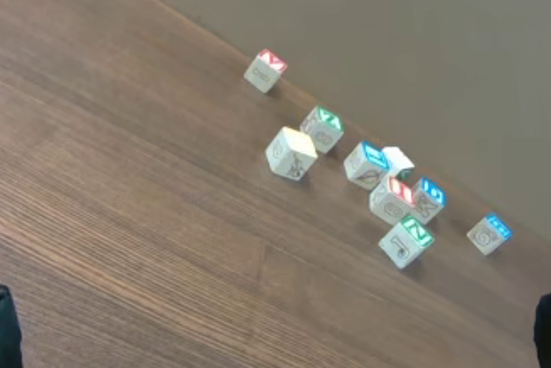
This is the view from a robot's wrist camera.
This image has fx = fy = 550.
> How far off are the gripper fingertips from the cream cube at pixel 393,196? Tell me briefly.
Roughly 42.2cm.
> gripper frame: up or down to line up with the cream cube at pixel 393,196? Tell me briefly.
You'd move down.
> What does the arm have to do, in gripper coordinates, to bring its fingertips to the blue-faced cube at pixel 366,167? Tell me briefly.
It's 7.5cm right, 20.3cm down and 38.5cm forward.
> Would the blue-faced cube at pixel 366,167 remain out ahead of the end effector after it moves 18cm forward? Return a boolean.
true
